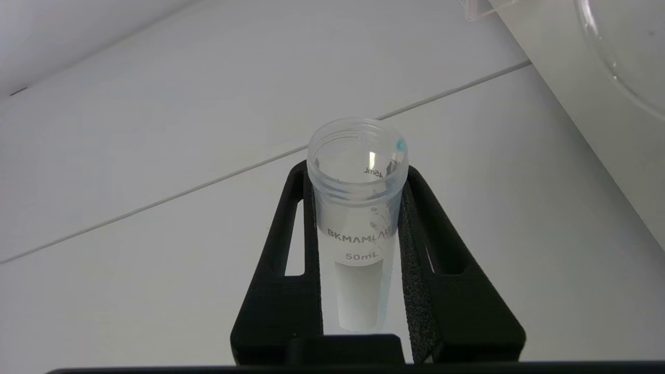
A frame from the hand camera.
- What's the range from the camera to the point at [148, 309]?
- 16.3 inches
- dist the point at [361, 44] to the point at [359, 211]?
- 15.5 inches
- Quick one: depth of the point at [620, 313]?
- 10.5 inches
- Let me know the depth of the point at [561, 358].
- 10.6 inches
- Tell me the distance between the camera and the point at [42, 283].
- 19.4 inches
